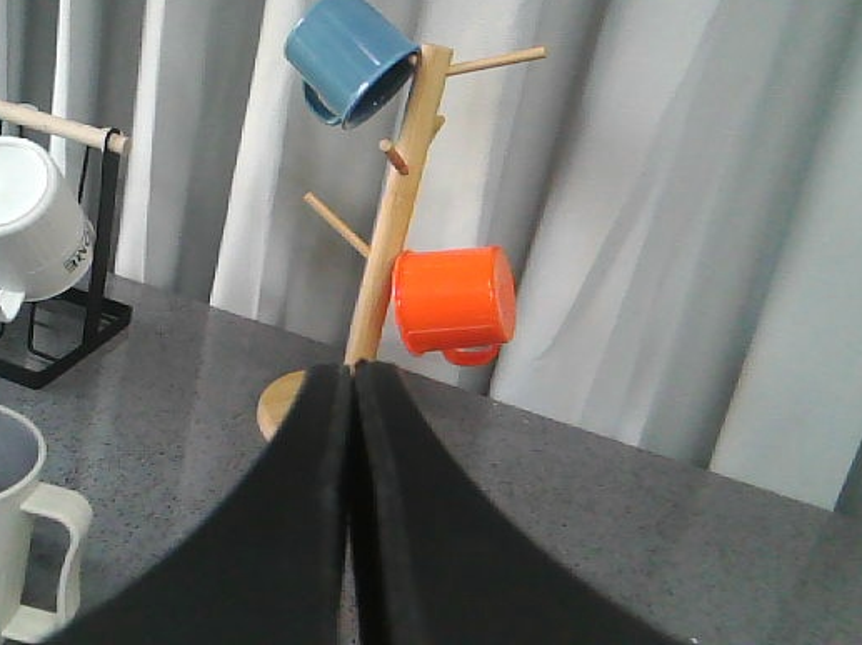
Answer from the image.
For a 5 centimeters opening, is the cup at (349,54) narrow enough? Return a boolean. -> false
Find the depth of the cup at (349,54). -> 52.8 centimeters
